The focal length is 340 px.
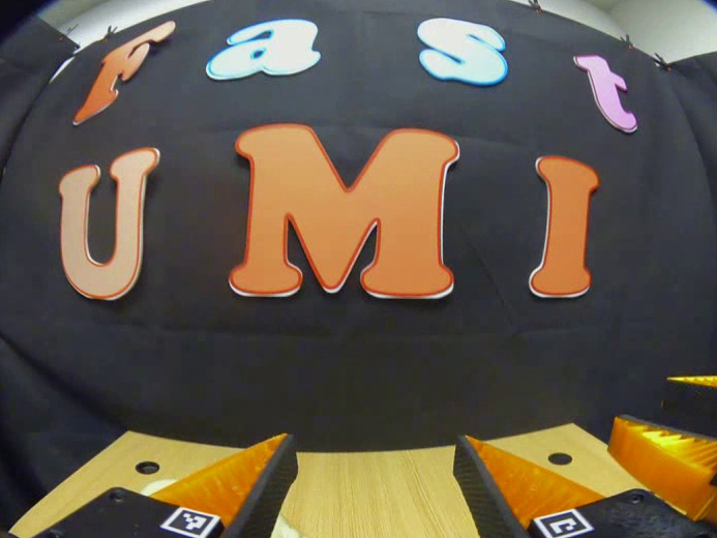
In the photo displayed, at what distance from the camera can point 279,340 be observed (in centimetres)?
58.8

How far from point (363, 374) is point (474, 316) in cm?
24.9

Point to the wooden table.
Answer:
[390,530]

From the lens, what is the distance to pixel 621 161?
585 millimetres

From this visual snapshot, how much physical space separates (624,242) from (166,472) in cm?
121.2

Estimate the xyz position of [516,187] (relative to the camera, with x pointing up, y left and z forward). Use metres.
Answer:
(0.186, -0.302, 0.574)

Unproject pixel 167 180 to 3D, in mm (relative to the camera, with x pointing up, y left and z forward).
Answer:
(196, 360, 530)

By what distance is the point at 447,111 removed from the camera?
21.68 inches

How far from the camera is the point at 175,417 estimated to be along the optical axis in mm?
577

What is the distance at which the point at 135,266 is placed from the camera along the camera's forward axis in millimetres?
540

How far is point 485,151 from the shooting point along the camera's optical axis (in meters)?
0.562

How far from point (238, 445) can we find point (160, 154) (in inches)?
27.78

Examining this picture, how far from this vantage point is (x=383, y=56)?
0.536 metres

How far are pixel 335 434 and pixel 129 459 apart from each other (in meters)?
0.518

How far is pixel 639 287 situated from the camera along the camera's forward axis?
618mm
